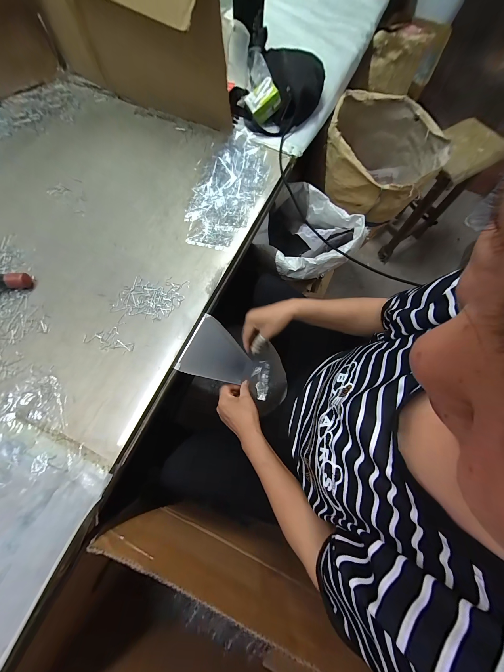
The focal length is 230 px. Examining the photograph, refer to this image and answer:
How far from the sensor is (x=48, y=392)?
37.9 centimetres

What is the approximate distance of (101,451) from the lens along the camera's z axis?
1.168ft

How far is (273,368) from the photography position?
1.147 metres

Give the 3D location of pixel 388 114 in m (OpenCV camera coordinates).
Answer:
(0.473, -0.766, 0.783)

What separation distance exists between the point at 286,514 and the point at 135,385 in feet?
1.044

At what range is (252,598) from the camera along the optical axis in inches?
13.78

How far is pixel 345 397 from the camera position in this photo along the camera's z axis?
11.85 inches

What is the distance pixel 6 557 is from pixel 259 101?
0.957m

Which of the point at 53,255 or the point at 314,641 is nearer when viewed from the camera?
the point at 314,641

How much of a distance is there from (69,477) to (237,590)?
312mm

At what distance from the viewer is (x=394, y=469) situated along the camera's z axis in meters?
0.210

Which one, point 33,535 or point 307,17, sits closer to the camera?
point 33,535

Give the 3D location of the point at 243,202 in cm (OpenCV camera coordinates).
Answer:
(-1.8, -29.2, 49.4)

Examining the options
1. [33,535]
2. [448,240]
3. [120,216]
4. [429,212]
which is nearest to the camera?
[33,535]

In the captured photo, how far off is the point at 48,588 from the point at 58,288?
0.466 meters

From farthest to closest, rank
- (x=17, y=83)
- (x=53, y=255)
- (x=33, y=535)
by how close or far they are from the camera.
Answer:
(x=17, y=83) > (x=53, y=255) > (x=33, y=535)

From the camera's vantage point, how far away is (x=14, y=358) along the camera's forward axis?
0.393 m

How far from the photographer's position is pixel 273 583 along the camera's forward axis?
407 millimetres

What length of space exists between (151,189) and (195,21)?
11.01 inches

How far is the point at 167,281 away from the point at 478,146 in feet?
4.766

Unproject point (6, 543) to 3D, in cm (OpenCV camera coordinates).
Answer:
(-34.2, 28.8, 31.5)

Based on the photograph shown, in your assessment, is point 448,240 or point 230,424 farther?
point 448,240

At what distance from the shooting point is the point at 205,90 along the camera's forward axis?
516 millimetres
